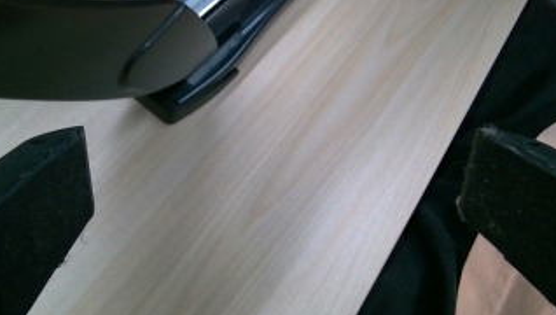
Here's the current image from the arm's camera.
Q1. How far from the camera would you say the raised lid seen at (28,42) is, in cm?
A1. Relative to the camera, the raised lid seen at (28,42) sits at a depth of 7.7 cm.

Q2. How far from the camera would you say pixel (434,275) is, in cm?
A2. Relative to the camera, pixel (434,275) sits at a depth of 22.3 cm.

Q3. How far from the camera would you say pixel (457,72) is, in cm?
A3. Relative to the camera, pixel (457,72) sits at a depth of 25.4 cm.

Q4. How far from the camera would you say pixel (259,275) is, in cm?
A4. Relative to the camera, pixel (259,275) sits at a depth of 18.4 cm.

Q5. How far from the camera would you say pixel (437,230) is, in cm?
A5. Relative to the camera, pixel (437,230) sits at a depth of 23.4 cm.

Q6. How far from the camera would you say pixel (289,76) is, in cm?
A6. Relative to the camera, pixel (289,76) sits at a depth of 22.4 cm.

